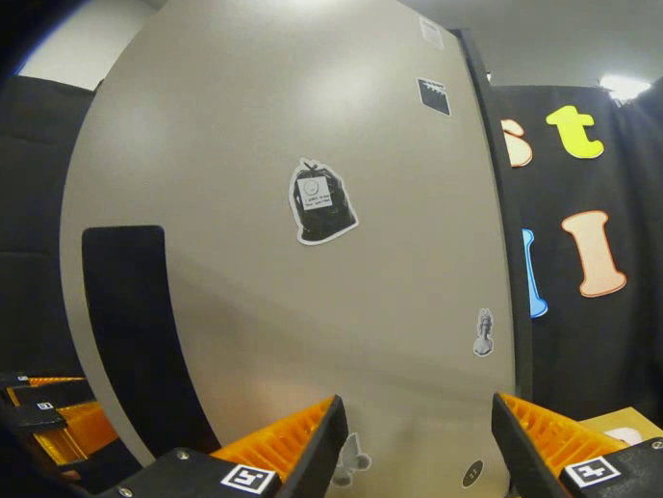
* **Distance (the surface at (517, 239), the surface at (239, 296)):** 10.7 inches.
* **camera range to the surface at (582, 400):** 22.8 inches.
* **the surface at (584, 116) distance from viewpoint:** 30.5 inches.
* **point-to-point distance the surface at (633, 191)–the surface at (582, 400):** 32.3 inches.
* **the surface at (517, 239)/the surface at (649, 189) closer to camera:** The surface at (517, 239).
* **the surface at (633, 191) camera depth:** 25.5 inches.
